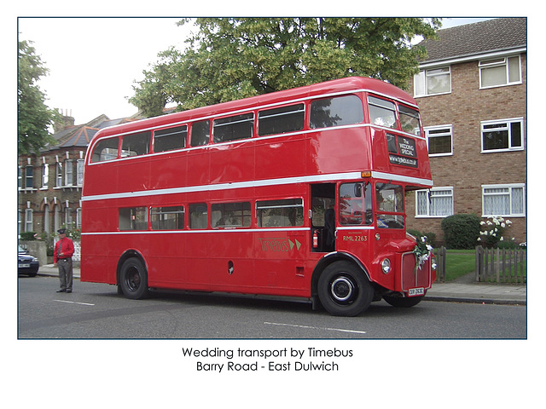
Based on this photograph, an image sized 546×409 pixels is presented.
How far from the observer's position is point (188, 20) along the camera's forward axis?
18.8 m

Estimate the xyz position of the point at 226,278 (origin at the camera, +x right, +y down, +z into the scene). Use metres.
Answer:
(-1.05, 1.66, 12.45)

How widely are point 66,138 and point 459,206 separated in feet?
90.2

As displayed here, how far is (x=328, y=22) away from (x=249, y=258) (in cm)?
818

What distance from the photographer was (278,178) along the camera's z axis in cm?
1145

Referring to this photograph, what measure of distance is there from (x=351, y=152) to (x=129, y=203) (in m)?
6.80

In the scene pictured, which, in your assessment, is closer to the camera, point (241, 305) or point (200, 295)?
point (241, 305)

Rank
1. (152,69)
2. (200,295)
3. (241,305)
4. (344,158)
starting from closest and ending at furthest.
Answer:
(344,158) → (241,305) → (200,295) → (152,69)

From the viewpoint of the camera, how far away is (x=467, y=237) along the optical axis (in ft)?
81.4

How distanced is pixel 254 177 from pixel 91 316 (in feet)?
14.4

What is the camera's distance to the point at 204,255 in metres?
12.9

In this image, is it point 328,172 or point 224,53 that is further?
point 224,53

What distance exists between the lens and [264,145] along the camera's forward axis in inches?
460

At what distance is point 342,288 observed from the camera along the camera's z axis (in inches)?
414

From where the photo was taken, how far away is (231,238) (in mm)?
12375

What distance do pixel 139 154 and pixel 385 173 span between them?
6.87 meters

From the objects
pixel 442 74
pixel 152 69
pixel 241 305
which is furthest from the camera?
pixel 442 74

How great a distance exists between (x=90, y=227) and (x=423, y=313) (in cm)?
954

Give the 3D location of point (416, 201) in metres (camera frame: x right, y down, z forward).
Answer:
(7.25, -0.15, 27.88)

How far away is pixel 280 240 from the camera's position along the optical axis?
1145 centimetres

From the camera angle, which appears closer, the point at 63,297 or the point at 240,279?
the point at 240,279

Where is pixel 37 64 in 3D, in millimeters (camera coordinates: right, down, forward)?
(-8684, -5167, 20344)

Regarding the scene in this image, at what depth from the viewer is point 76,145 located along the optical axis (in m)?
38.5
